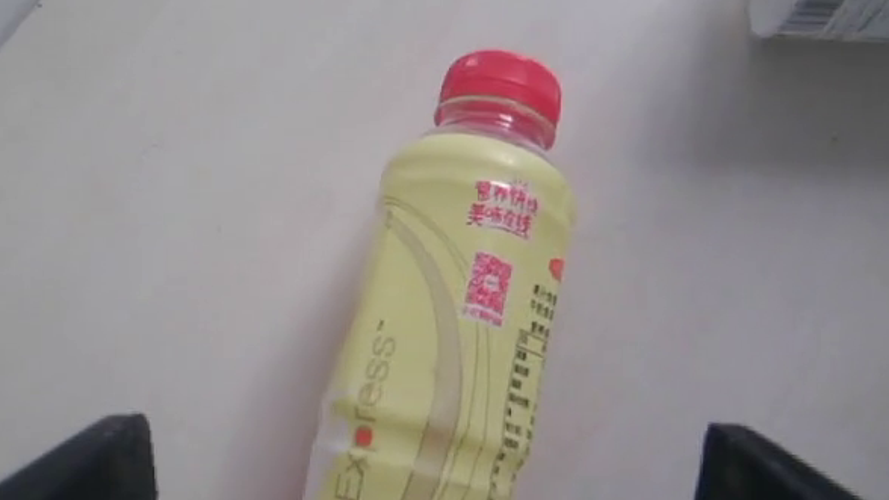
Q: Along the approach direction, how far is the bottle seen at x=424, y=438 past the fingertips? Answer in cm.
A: 6.2 centimeters
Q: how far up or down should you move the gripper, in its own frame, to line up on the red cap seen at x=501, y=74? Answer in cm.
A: 4.9 centimeters up
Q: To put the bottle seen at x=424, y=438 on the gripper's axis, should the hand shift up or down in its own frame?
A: down
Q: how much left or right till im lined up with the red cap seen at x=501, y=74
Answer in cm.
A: 2.1 centimeters to the right
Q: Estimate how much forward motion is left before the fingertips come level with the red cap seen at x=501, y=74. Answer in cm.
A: 13.8 centimeters
